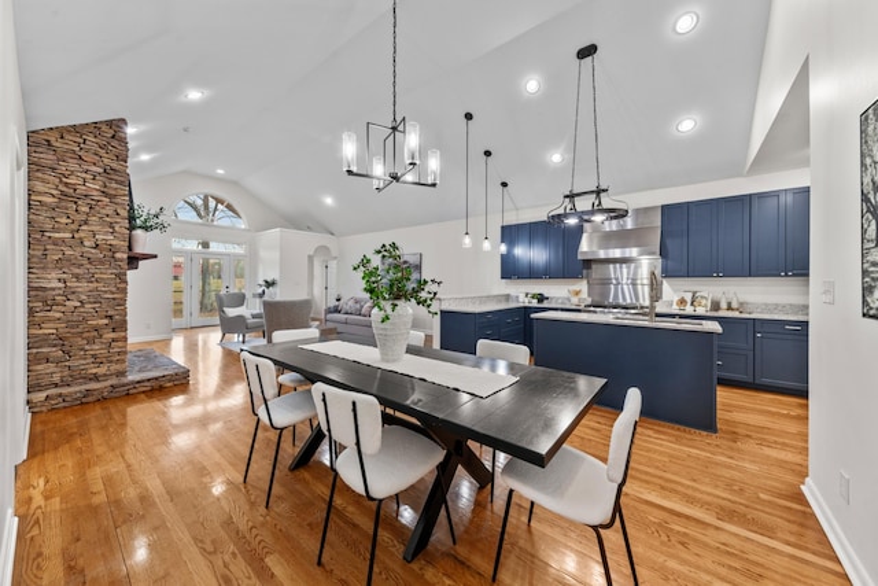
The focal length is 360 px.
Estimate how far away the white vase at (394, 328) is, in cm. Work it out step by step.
Endpoints: (389, 302), (389, 362)
True size: about 36.4 cm
Apparent size = 362 - 302 = 60 px
Depth = focal length * true size / apparent size = 360 * 36.4 / 60 = 218.4 cm
